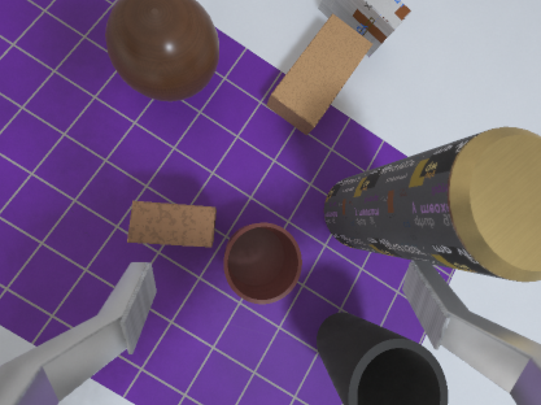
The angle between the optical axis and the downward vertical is 10 degrees.
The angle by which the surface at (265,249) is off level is 0 degrees.
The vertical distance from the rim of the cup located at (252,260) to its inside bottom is 35 mm.
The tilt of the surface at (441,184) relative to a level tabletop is 90 degrees.
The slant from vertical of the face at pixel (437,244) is 0 degrees.
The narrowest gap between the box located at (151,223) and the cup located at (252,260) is 8 mm.
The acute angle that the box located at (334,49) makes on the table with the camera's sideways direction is 55 degrees.
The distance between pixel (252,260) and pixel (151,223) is 80 mm.
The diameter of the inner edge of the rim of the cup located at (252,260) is 41 mm.
